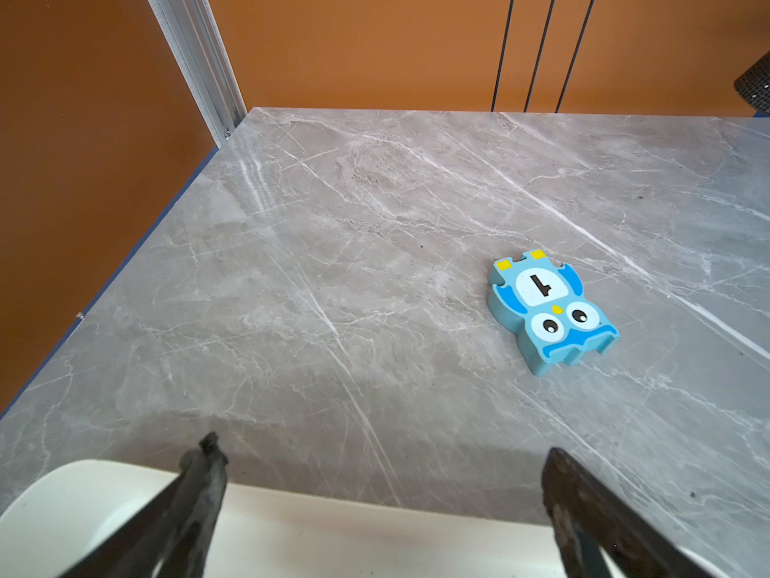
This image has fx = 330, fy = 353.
the blue owl block near (537, 303) L/R of the gripper: right
tool tip to the blue owl block near (537, 303) along axis: 10.6 cm
